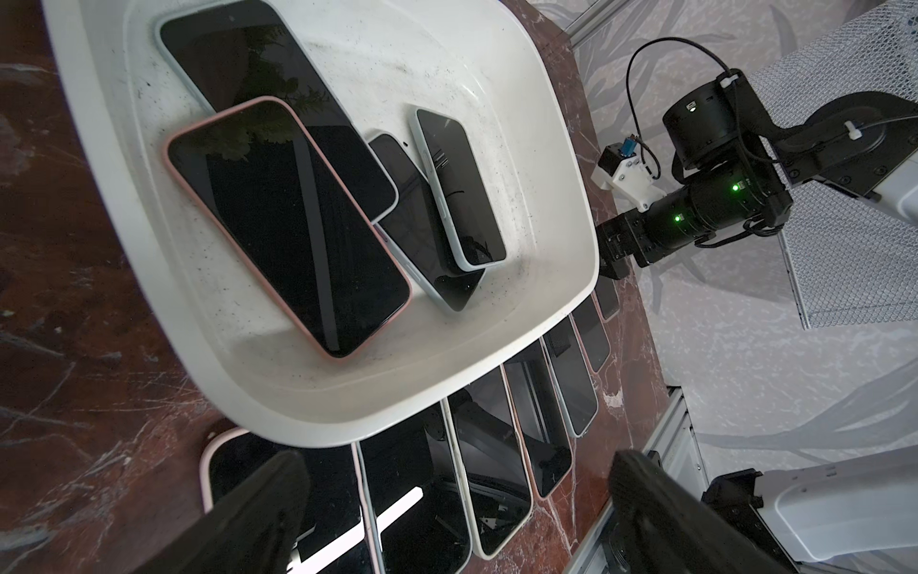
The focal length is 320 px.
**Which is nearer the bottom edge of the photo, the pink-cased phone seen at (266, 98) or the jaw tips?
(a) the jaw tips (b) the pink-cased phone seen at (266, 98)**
(a)

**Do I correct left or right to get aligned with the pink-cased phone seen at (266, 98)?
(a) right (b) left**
(b)

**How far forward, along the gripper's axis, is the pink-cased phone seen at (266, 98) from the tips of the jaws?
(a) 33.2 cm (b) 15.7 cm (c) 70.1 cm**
(b)

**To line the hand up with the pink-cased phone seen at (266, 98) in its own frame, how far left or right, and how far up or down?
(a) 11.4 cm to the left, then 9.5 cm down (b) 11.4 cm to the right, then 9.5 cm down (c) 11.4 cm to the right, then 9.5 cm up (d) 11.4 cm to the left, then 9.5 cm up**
(d)

